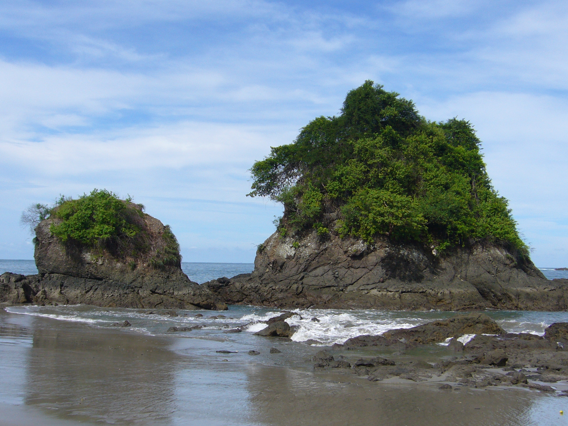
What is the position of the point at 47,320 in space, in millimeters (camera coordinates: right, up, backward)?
(-8166, -3711, -16812)

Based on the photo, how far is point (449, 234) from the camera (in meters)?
28.0

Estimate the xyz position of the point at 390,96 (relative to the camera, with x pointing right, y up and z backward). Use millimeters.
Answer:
(6454, 7002, -29650)

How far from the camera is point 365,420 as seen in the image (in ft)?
19.5

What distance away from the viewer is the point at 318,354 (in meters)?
10.5

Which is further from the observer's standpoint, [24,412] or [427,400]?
[427,400]

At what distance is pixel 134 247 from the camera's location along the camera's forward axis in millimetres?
26950

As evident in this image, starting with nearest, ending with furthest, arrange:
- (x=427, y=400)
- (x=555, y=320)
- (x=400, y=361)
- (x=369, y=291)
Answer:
(x=427, y=400)
(x=400, y=361)
(x=555, y=320)
(x=369, y=291)

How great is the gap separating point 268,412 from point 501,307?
22721 mm

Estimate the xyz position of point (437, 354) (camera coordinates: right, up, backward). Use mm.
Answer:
(3572, -3295, -11124)

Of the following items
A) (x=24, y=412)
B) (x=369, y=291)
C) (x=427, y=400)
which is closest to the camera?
(x=24, y=412)

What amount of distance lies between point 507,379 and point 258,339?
724cm

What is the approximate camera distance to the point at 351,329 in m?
15.2

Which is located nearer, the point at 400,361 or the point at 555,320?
the point at 400,361

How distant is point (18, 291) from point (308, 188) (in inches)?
638

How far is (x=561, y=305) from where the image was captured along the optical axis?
25188mm

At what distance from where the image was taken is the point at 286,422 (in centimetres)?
583

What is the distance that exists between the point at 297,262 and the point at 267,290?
8.19ft

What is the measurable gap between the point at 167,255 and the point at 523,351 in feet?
67.4

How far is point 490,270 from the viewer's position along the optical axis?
89.0 ft

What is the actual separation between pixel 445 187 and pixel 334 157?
6807 mm

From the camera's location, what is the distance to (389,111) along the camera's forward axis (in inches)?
1162

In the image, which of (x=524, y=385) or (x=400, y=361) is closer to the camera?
(x=524, y=385)
